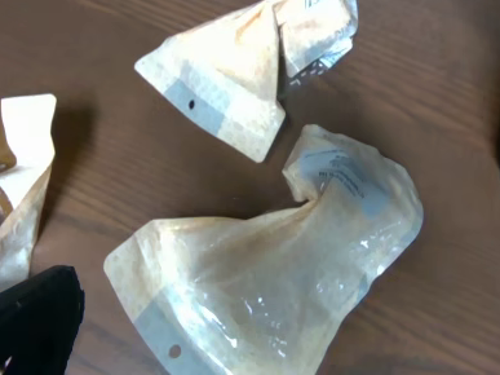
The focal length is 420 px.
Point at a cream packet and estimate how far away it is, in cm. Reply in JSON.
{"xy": [240, 291], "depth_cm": 26.0}
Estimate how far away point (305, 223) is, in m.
0.265
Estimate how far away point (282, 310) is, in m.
0.266
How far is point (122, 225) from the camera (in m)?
0.312
